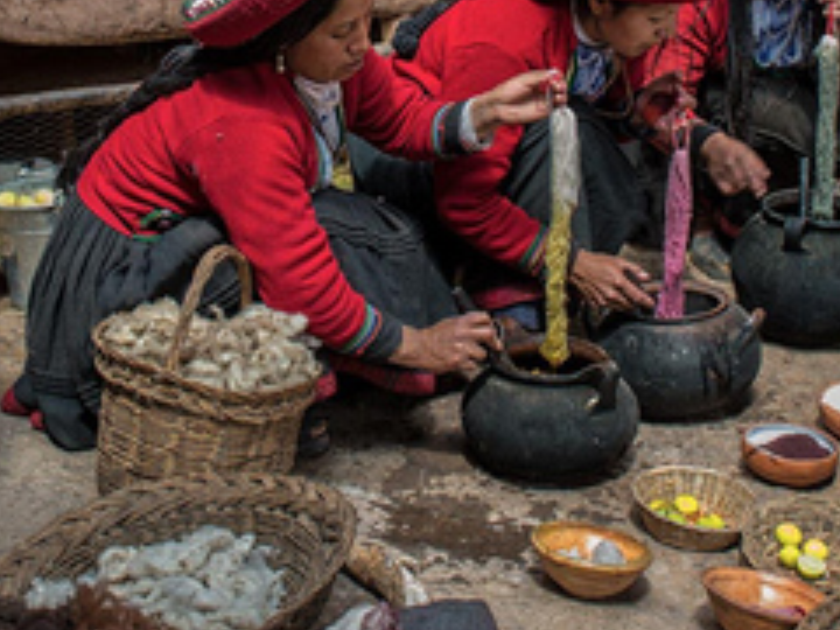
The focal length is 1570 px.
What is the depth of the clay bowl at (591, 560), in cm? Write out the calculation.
Edge pixels: (530, 538), (652, 563)
Real size: about 23.5 cm
Apparent size = sqrt((652 - 530)^2 + (563 - 538)^2) = 125 px
Distance from the camera = focal length * real size / apparent size = 1570 * 23.5 / 125 = 295.2 cm
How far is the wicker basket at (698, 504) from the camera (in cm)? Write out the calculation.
Edge pixels: (630, 507), (752, 507)
Real size: about 25.3 cm
Apparent size = 752 - 630 = 122 px
Distance from the camera = focal length * real size / apparent size = 1570 * 25.3 / 122 = 325.6 cm
